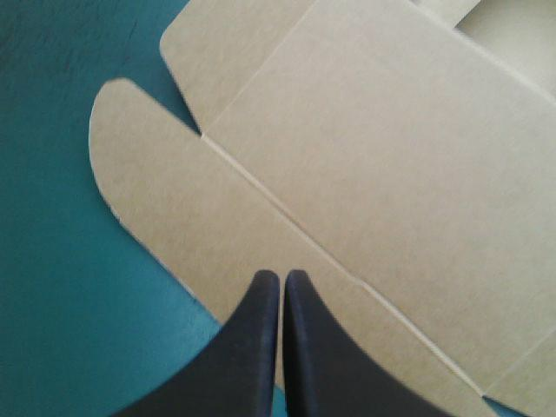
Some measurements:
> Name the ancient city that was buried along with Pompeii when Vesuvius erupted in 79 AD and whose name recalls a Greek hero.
The city was Herculaneum, named after Hercules.
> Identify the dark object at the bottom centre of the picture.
It looks like a pair of black gripper fingers.
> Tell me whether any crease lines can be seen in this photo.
Yes, there are.
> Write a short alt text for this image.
A dark two-pronged gripper hovers over a partly unfolded brown cardboard box on a teal surface.
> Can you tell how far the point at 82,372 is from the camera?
Roughly 13 inches
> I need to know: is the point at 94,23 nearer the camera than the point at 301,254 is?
No
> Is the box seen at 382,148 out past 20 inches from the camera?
No
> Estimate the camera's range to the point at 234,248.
Roughly 14 inches
